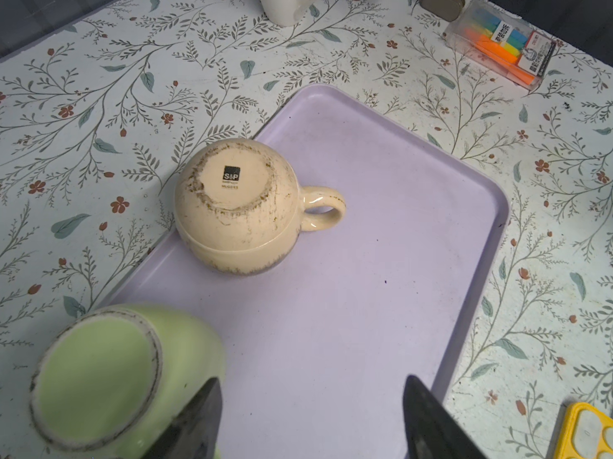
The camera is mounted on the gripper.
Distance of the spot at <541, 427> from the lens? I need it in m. 0.232 m
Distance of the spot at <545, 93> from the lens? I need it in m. 0.389 m
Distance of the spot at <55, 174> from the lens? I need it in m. 0.286 m
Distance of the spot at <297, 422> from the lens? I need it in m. 0.219 m
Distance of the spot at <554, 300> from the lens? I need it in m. 0.276 m
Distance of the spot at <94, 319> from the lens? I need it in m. 0.142 m
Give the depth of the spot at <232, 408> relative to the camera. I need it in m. 0.220 m
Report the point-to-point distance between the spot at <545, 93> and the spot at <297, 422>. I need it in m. 0.499 m
